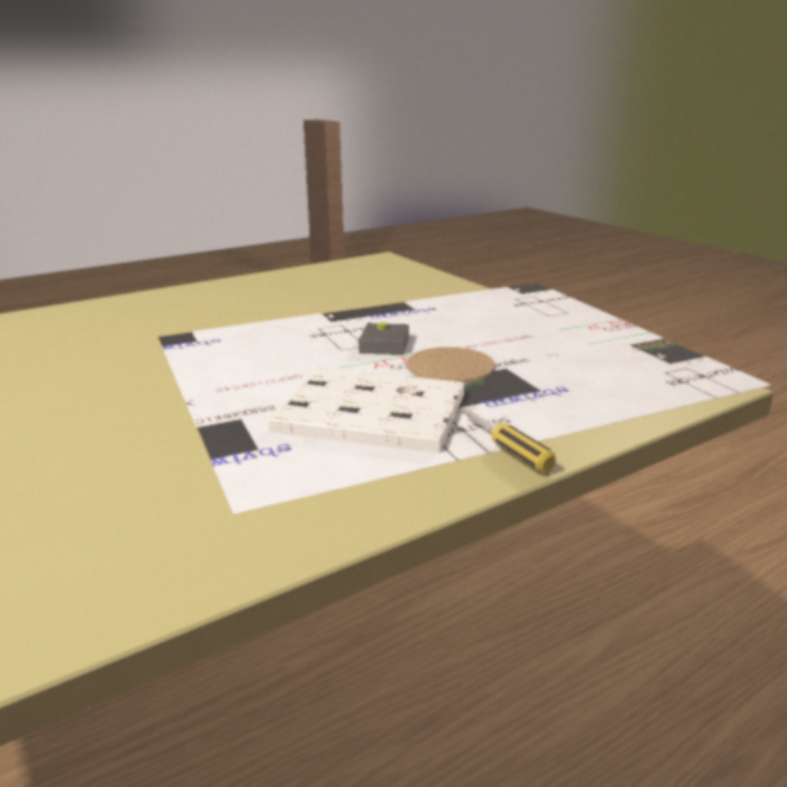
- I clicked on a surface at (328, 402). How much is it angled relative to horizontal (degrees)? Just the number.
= 0
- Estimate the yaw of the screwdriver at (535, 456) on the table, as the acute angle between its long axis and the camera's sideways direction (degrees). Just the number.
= 59
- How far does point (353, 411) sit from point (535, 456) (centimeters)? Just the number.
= 17.7
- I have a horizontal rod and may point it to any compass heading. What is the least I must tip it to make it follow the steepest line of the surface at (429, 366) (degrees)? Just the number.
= 0
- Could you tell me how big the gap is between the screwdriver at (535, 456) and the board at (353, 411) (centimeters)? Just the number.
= 0.7
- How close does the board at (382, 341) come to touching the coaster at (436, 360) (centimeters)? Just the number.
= 1.1
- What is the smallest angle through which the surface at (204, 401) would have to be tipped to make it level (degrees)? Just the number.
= 0
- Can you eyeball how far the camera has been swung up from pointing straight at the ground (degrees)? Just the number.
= 65
